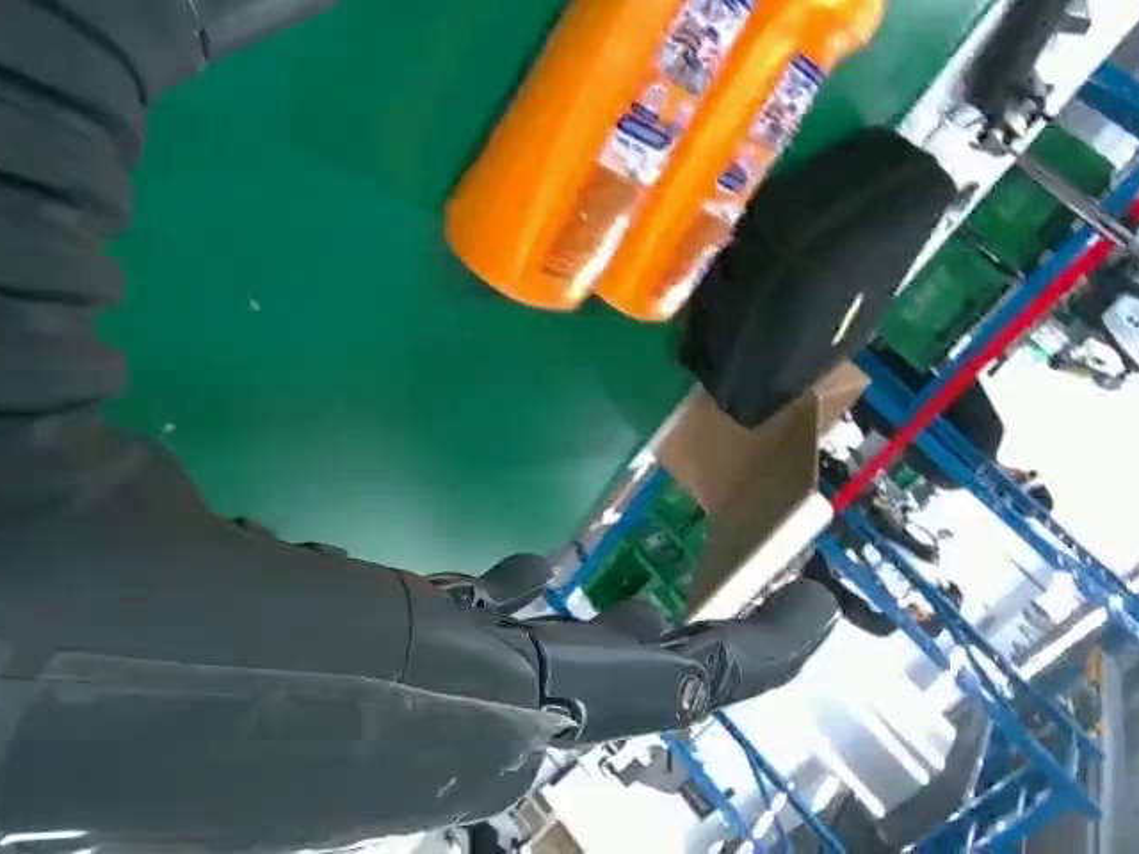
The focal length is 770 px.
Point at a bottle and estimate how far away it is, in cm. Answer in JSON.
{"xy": [591, 132], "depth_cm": 35.4}
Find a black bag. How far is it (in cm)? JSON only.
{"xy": [789, 301], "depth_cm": 65.1}
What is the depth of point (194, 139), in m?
0.285
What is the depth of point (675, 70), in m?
0.349
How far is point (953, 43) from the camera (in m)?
0.700
